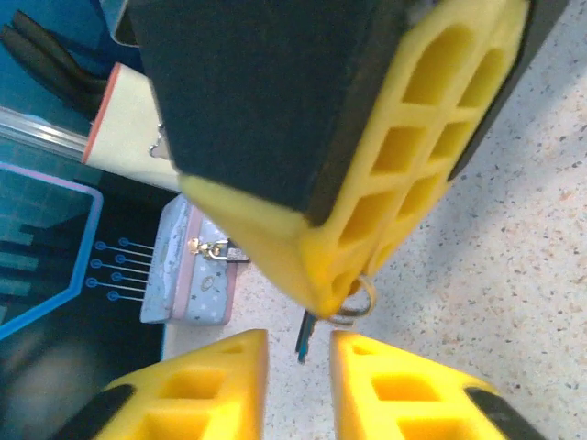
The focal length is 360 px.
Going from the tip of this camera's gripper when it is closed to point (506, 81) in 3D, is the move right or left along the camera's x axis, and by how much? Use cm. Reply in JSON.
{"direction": "right", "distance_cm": 3.5}

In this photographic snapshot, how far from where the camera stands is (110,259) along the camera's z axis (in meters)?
0.664

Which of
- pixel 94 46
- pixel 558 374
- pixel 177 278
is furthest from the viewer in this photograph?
pixel 94 46

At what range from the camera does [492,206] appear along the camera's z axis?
0.714 ft

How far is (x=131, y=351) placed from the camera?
0.610 metres

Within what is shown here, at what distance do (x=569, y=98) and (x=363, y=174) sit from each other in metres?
0.222

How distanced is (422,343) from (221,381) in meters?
0.195

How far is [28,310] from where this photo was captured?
0.552 metres

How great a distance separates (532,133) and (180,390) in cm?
23.2

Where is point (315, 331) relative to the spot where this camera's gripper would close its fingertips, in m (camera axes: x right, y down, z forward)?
(0.018, 0.064, 0.219)

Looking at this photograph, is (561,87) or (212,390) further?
(561,87)

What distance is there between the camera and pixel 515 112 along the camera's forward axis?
0.729 feet

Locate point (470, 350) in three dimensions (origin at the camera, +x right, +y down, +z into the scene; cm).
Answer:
(10.2, 7.5, 20.3)

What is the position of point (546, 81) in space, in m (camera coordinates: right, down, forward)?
(0.152, -0.083, 0.212)

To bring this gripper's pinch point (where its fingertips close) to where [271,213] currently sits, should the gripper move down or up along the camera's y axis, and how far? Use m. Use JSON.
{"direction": "up", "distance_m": 0.035}

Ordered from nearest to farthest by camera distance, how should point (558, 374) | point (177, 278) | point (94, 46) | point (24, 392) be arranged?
point (558, 374) → point (177, 278) → point (24, 392) → point (94, 46)

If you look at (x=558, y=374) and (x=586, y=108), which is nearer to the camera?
(x=558, y=374)

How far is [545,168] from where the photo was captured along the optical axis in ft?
0.653

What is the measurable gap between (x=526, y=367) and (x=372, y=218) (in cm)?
17.8

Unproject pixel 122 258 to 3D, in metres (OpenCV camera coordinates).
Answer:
(-0.326, 0.074, 0.678)

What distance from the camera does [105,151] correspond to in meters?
0.428

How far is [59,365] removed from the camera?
542 mm

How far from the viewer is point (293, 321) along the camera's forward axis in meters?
0.340

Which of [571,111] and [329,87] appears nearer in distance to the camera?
[329,87]

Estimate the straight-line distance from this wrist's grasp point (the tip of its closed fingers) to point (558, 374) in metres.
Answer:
0.151

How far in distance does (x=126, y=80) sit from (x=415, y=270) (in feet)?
1.249

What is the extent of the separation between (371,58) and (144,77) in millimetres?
470
